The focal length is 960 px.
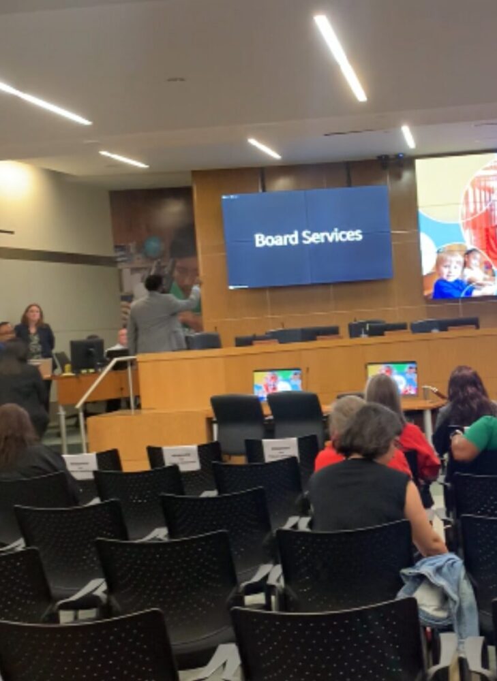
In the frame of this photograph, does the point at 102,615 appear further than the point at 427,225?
No

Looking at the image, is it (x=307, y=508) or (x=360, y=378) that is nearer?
(x=307, y=508)

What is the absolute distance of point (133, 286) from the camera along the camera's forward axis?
709 inches

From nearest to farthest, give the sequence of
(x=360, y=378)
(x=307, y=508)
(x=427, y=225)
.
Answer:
(x=307, y=508) < (x=360, y=378) < (x=427, y=225)

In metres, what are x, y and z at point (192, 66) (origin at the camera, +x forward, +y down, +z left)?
(7.08, -2.02, 0.41)

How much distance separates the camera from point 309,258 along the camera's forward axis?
48.5ft

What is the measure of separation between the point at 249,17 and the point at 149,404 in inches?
184

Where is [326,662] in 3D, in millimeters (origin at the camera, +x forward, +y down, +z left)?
(2566, 862, -208)

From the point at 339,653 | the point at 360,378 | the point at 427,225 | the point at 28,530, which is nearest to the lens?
the point at 339,653

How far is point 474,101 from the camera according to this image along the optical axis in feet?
29.1

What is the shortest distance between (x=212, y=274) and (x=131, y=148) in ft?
10.9

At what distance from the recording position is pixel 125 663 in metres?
2.67

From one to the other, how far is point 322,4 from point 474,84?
2791mm

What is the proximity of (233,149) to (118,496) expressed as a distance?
28.6ft

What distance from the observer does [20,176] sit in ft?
46.7

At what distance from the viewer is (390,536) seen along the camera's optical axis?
343cm

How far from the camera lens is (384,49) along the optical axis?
23.0ft

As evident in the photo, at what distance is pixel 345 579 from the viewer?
137 inches

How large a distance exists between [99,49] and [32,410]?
3086mm

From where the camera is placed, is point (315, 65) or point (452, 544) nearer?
point (452, 544)

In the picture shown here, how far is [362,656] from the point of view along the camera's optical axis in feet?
8.43

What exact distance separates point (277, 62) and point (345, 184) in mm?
8249

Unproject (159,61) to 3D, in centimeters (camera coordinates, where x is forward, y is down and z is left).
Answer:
(689, -200, 64)
